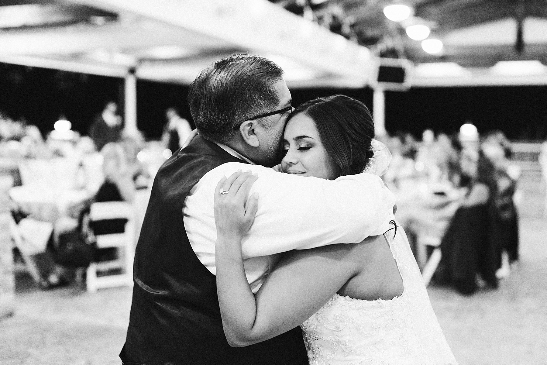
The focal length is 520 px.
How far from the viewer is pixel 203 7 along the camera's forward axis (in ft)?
24.7

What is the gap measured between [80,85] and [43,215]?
34.0 ft

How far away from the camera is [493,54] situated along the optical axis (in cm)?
1445

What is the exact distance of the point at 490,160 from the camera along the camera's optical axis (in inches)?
199

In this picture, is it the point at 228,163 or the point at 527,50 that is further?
the point at 527,50

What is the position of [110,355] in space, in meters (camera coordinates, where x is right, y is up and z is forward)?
(-1.05, -1.11, 3.36)

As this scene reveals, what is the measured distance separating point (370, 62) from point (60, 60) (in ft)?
28.9

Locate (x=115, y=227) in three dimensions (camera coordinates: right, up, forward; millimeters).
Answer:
(-1547, -442, 5125)

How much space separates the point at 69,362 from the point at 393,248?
2610 millimetres

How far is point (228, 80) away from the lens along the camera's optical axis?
120 centimetres

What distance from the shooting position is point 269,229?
1.05 metres

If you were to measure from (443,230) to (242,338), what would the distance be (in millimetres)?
4696

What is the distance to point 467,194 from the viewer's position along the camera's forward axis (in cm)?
496

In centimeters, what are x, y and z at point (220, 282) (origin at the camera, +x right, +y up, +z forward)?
(-11, -20, 106)

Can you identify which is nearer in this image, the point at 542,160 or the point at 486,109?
the point at 542,160

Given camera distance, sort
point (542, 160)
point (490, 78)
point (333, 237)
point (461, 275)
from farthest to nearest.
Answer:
1. point (490, 78)
2. point (542, 160)
3. point (461, 275)
4. point (333, 237)

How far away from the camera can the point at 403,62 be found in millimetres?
14625

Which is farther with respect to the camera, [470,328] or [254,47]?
[254,47]

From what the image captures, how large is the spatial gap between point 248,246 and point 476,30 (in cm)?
1584

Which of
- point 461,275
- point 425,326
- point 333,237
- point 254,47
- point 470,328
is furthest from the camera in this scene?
point 254,47

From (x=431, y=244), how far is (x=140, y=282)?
4588 millimetres

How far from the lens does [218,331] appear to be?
3.84 ft

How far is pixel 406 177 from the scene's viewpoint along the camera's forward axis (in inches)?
277
